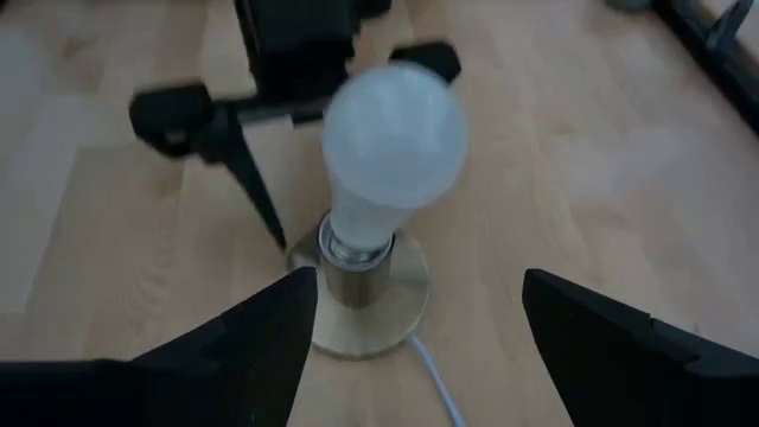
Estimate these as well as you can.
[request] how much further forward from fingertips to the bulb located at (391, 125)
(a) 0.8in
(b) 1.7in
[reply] b
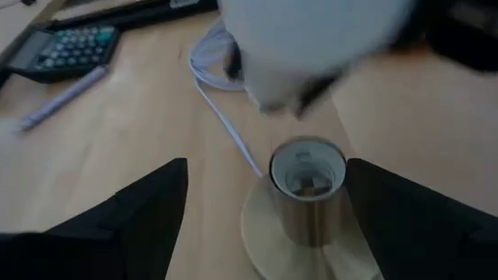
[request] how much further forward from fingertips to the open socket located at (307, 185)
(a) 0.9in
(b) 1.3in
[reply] b
